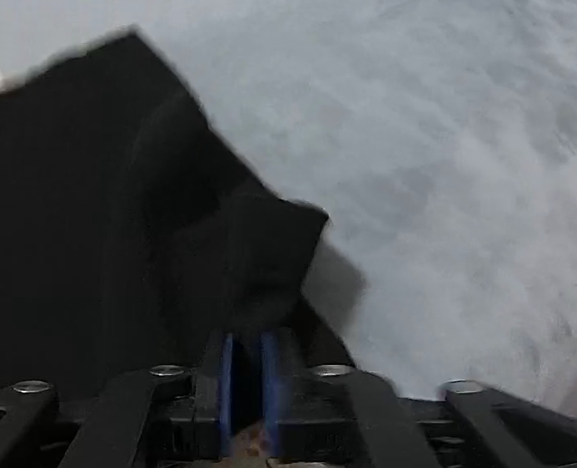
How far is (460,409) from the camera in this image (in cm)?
8.4

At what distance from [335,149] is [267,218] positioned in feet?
0.30

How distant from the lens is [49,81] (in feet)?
0.77

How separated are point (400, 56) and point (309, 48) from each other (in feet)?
0.15

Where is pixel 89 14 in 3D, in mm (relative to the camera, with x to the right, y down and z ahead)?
(-113, -125, 326)

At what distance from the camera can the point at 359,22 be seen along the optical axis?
31.2 cm

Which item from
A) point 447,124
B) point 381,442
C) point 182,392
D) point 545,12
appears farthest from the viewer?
point 545,12

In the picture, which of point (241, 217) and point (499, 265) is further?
point (499, 265)

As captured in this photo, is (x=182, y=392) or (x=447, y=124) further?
(x=447, y=124)

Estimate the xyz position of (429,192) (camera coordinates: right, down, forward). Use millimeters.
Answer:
(53, -15, 231)

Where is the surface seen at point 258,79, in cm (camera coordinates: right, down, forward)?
(-1.4, -7.2, 28.1)

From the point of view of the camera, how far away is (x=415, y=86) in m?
0.27

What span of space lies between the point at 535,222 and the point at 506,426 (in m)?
0.15

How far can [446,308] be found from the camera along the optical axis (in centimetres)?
19.9

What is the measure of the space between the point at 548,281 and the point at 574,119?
91 mm

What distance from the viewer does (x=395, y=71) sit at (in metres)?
0.28

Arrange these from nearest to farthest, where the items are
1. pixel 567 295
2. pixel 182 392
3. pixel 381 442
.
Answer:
pixel 381 442 < pixel 182 392 < pixel 567 295

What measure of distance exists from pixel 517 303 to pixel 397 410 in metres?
0.13

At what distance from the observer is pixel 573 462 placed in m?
0.07

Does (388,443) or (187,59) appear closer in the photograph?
(388,443)

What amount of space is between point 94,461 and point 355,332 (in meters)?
0.14

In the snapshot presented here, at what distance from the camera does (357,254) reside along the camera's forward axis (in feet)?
0.70

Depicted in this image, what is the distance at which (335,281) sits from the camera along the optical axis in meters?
0.21
